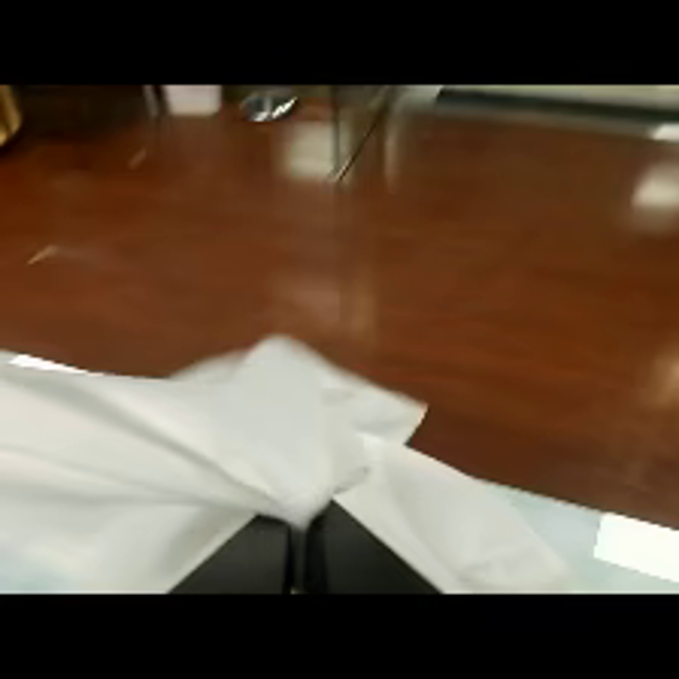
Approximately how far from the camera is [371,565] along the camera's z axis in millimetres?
144

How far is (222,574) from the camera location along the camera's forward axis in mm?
137

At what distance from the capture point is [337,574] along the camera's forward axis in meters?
0.15

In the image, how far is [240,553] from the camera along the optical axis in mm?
148

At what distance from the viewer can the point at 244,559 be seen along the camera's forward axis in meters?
0.14

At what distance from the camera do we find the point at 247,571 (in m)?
0.14
